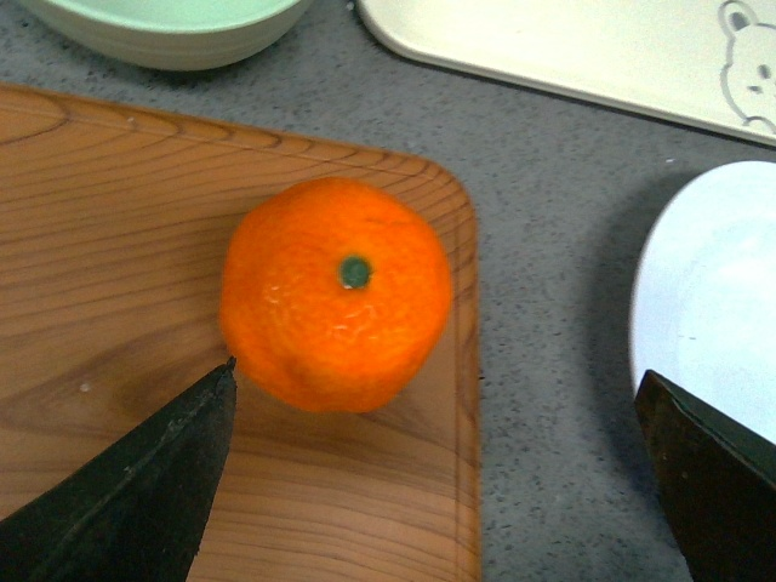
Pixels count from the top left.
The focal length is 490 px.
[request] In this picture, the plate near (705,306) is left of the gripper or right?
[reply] Right.
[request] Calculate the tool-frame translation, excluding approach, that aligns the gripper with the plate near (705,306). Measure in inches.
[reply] Right by 6.5 in, down by 2.7 in.
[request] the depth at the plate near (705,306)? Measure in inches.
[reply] Approx. 10.4 in.
